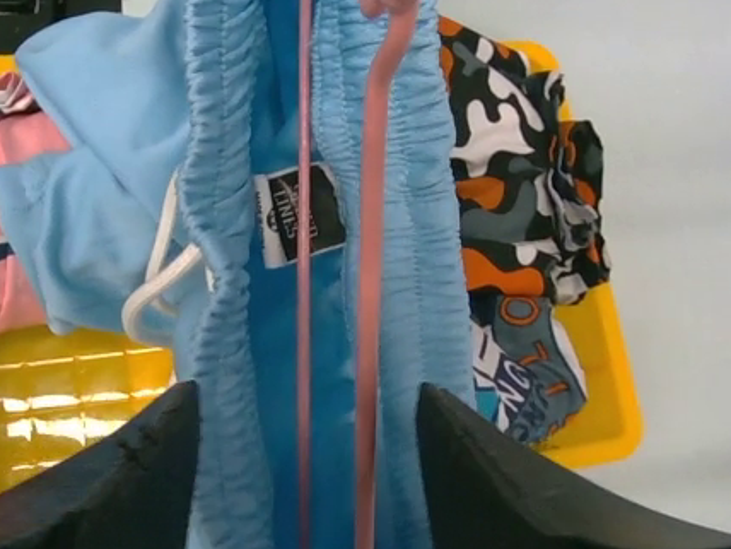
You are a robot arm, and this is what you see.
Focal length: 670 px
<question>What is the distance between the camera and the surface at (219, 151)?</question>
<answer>roughly 17.9 cm</answer>
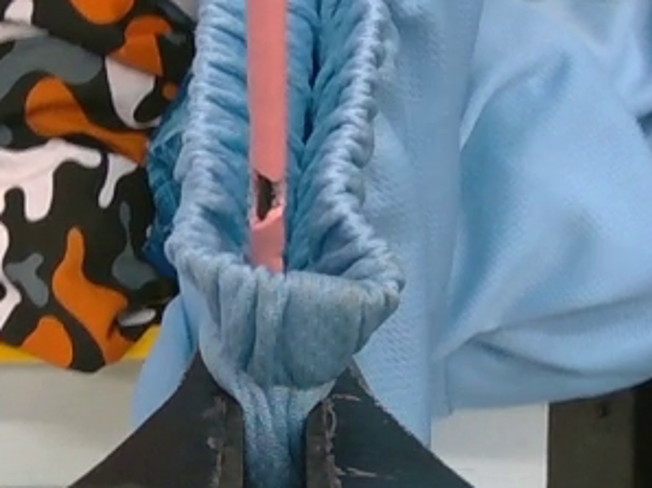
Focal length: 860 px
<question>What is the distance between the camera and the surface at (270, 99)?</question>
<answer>roughly 10.0 cm</answer>
